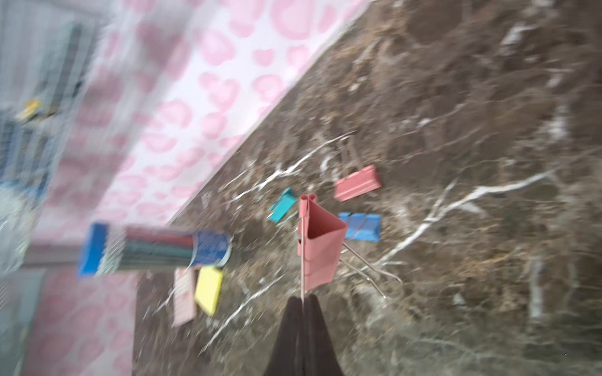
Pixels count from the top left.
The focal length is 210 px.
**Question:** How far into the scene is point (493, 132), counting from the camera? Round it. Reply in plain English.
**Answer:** 19 centimetres from the camera.

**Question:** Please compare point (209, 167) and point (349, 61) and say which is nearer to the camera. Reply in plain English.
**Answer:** Closer: point (349, 61)

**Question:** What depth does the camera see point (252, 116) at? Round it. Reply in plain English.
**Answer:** I'd estimate 46 centimetres.

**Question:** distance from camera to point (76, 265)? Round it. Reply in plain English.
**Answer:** Roughly 68 centimetres from the viewpoint.

